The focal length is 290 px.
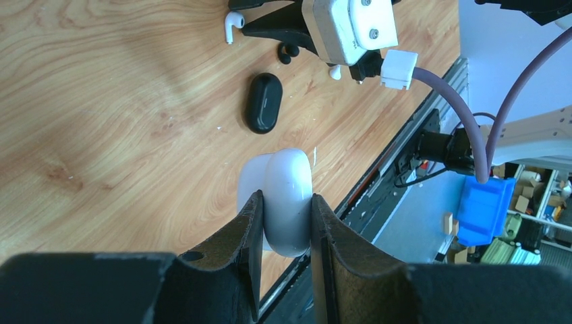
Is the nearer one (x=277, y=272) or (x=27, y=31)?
(x=27, y=31)

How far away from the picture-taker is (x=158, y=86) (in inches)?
10.14

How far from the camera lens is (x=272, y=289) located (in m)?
0.42

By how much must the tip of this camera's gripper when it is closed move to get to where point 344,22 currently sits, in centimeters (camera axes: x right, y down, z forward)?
(3.0, -9.4, 0.6)

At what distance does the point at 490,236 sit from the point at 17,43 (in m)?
1.12

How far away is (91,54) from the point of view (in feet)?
0.72

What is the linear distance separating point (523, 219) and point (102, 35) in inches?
190.06

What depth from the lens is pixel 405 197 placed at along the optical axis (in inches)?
26.30

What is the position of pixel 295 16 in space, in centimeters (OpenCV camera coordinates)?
(0.4, -13.2, 25.9)

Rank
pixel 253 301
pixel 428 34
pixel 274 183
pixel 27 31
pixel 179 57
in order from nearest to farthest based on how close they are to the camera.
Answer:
pixel 253 301 < pixel 274 183 < pixel 27 31 < pixel 179 57 < pixel 428 34

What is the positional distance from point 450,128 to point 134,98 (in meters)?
0.77

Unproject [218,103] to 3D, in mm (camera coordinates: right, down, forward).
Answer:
(-75, -63, 302)

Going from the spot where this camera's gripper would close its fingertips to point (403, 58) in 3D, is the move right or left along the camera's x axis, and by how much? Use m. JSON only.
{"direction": "right", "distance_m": 0.068}

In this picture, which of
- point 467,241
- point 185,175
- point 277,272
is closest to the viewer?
point 185,175

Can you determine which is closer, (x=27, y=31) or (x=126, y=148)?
(x=27, y=31)

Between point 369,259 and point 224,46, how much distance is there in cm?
27.6

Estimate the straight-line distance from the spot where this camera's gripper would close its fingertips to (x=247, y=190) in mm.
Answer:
23

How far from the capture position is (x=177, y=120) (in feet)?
0.91

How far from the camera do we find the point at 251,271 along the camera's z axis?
8.2 centimetres

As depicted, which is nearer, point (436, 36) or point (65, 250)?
point (65, 250)

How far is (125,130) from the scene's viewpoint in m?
0.25

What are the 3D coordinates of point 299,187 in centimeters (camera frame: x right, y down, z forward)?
(0.4, 1.0, 13.2)

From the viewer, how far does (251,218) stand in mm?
107

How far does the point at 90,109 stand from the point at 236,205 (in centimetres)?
17.5

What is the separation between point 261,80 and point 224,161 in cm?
9.6

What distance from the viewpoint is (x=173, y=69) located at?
264 millimetres

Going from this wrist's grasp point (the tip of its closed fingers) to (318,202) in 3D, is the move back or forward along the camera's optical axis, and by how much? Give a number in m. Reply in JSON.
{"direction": "back", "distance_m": 0.020}
